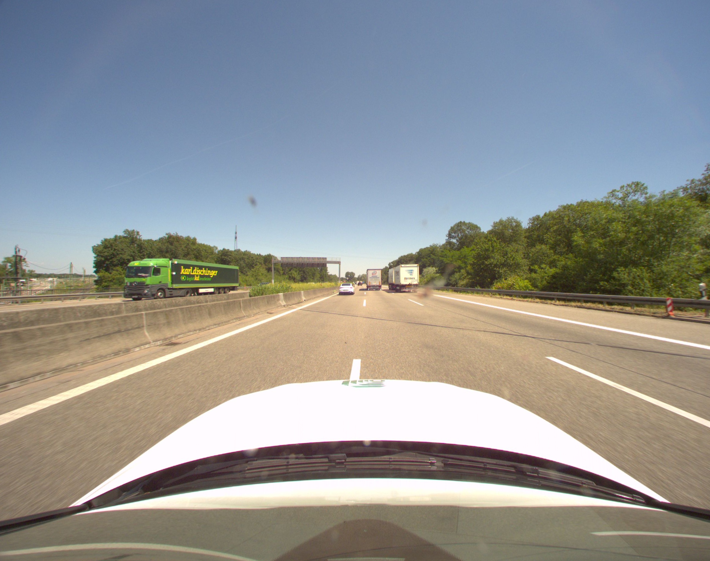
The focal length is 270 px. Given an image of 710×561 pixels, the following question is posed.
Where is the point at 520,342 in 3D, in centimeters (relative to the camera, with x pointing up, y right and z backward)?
(-149, 378, -628)

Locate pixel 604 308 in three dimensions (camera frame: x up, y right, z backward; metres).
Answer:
(-1.41, 11.68, -12.66)

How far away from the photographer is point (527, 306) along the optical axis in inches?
581

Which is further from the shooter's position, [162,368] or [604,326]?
[604,326]

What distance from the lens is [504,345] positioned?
20.0ft

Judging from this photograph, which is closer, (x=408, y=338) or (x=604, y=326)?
(x=408, y=338)

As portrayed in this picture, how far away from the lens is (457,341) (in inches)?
257

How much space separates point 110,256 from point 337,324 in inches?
3598

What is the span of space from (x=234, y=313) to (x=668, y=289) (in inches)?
800

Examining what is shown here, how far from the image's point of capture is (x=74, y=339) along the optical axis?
4972 mm

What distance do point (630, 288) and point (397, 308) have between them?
40.7 feet

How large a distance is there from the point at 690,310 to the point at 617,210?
7591 millimetres

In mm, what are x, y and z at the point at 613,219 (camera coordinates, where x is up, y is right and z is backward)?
(3536, 15387, -16110)

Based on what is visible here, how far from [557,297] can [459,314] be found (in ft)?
39.5

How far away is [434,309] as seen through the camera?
1434 cm

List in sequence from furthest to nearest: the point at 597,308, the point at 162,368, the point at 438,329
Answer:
the point at 597,308 → the point at 438,329 → the point at 162,368

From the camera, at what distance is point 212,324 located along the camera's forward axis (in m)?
9.09

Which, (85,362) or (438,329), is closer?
(85,362)

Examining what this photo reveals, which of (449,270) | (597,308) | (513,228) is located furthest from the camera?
(513,228)

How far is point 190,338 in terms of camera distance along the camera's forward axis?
24.0ft

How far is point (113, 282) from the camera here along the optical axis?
69756 mm

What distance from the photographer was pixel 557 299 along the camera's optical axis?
18.7m

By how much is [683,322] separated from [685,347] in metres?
4.86
